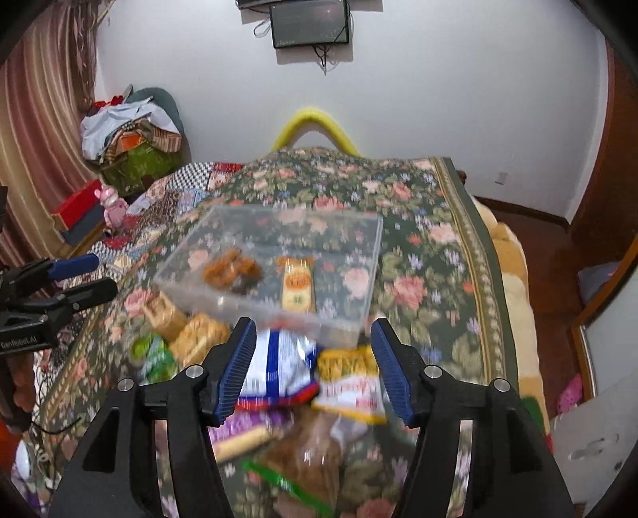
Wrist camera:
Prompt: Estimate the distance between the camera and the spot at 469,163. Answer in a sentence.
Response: The distance from the camera to the spot at 469,163 is 1.229 meters.

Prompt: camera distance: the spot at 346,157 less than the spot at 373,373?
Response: no

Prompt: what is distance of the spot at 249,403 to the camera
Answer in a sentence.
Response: From where the picture was taken, the spot at 249,403 is about 0.179 meters away.

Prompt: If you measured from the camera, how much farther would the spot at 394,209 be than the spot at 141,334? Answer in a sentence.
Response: How much farther the spot at 394,209 is than the spot at 141,334 from the camera: 0.131 meters.

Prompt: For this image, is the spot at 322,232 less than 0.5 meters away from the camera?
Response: yes

